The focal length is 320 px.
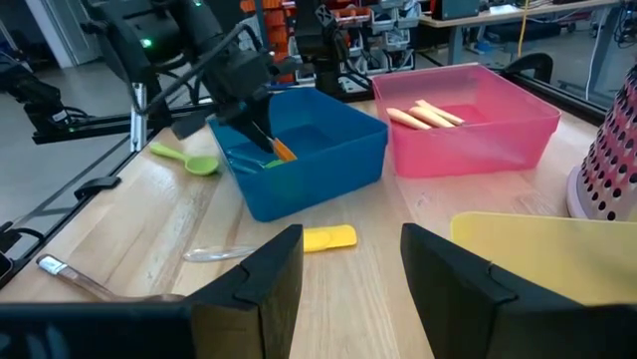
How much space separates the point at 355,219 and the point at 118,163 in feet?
1.45

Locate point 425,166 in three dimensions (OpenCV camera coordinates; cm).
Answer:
(12.3, -2.0, 38.4)

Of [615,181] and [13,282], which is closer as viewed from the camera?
[615,181]

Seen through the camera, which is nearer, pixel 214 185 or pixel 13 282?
pixel 13 282

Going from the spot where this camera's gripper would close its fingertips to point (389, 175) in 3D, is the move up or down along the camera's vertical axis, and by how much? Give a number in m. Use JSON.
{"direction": "up", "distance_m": 0.029}

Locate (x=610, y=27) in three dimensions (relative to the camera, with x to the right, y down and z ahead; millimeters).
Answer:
(2118, -1140, 2358)

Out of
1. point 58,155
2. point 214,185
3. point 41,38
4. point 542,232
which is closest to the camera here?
point 542,232

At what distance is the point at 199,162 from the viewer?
1.574ft

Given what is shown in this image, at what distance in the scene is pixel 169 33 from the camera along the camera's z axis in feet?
1.12

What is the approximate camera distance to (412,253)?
0.10 metres

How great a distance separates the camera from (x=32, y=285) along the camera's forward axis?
12.53 inches

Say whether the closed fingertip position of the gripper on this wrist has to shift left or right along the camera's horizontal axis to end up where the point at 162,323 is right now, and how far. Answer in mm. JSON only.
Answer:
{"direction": "left", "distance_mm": 28}

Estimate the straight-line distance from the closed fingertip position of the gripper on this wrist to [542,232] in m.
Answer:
0.18

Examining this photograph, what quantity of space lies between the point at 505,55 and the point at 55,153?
4020 mm

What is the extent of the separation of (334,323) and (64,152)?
3413mm

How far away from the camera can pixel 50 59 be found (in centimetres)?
439.7

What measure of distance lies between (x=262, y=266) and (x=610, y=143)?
30.6 cm

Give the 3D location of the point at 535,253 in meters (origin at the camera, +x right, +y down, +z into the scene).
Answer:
(0.151, 0.050, 0.227)

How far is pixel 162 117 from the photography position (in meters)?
0.67

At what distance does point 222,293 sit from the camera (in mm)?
61

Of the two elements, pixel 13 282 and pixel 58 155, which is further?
pixel 58 155

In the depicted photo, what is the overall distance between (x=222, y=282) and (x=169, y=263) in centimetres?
29.3

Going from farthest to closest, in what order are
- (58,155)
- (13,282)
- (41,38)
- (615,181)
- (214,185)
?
(41,38) → (58,155) → (214,185) → (13,282) → (615,181)

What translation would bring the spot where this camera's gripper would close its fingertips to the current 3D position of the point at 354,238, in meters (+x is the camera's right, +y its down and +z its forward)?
(0.021, 0.035, 0.205)

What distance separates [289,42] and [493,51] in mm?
1893

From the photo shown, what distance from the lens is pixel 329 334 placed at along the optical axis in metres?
0.24

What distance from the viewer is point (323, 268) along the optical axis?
29.1 centimetres
